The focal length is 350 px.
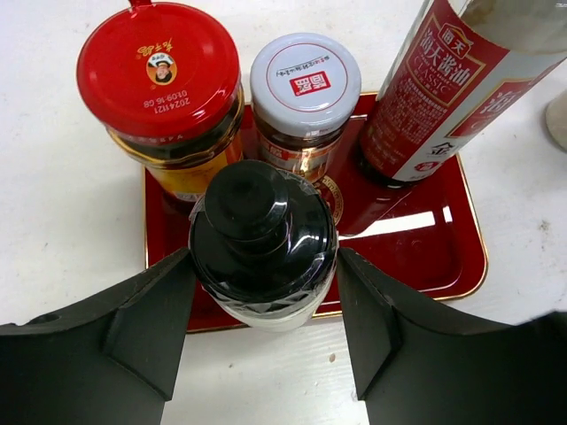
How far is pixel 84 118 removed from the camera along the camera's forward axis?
0.931 feet

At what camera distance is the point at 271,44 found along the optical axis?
193mm

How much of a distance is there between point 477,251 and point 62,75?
0.364m

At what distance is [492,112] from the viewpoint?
16.3 cm

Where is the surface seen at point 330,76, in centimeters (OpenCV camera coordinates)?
(2.9, -7.7, 18.8)

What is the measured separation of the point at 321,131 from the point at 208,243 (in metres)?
0.095

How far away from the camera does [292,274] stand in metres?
0.122

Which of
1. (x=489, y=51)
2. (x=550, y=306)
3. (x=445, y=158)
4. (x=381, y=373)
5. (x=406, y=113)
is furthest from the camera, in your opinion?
(x=550, y=306)

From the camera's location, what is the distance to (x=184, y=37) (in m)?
0.143

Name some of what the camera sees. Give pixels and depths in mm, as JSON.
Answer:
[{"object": "red tray", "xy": [416, 252], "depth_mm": 260}, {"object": "tall red-label bottle", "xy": [444, 88], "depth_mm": 156}, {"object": "black-lid jar", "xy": [262, 231], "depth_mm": 98}, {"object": "red-lid jar", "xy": [160, 84], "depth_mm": 136}, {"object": "white-lid jar", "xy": [304, 88], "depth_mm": 185}]

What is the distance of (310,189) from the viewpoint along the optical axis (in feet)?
0.442

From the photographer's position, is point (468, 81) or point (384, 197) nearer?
point (468, 81)

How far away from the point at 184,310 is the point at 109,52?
10.8cm

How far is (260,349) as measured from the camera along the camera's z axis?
0.241m

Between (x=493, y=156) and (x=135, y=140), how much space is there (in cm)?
28.3

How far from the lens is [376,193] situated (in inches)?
10.72

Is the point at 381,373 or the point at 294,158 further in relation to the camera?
the point at 294,158

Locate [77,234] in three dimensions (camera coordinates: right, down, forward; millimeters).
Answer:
(-150, 13, 258)
